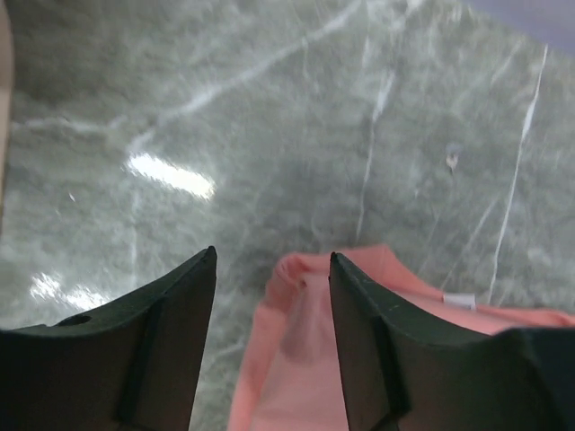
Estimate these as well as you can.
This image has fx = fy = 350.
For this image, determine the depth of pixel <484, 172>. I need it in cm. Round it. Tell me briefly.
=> It's roughly 22 centimetres from the lens.
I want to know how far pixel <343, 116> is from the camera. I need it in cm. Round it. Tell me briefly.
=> Depth: 21 centimetres.
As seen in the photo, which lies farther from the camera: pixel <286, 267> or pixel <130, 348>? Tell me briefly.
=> I think pixel <286, 267>.
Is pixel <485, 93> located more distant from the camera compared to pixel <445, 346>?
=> Yes.
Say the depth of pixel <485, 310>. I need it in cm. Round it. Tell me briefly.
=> Maybe 23 centimetres.
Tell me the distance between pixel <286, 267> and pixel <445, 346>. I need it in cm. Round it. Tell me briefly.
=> I get 17 centimetres.
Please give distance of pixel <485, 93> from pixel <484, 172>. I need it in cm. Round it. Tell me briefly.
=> Straight line: 5 centimetres.
